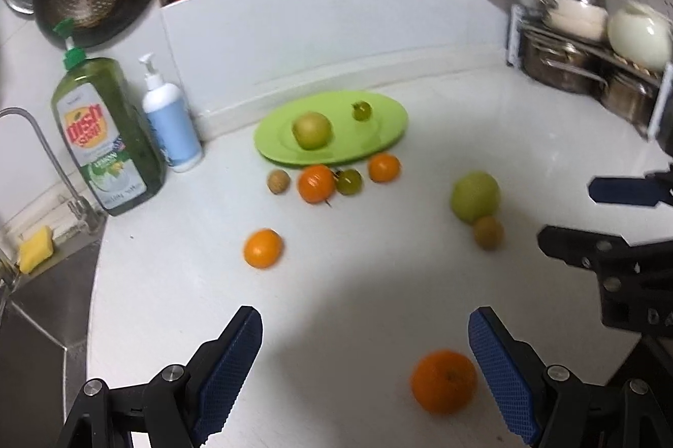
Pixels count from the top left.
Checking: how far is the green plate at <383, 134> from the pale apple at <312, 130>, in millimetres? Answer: The real-world distance between the green plate at <383, 134> and the pale apple at <312, 130> is approximately 95 mm.
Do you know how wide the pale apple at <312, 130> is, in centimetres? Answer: The width across the pale apple at <312, 130> works out to 5.0 cm.
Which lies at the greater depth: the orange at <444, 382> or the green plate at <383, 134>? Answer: In terms of distance to the camera, between the orange at <444, 382> and the green plate at <383, 134> the larger belongs to the green plate.
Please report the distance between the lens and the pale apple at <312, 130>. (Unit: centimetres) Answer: Measured from the camera, the pale apple at <312, 130> is 38.1 cm away.
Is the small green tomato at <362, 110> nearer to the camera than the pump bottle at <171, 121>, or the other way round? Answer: Comparing how far the pump bottle at <171, 121> and the small green tomato at <362, 110> are from the camera, the nearer is the pump bottle.
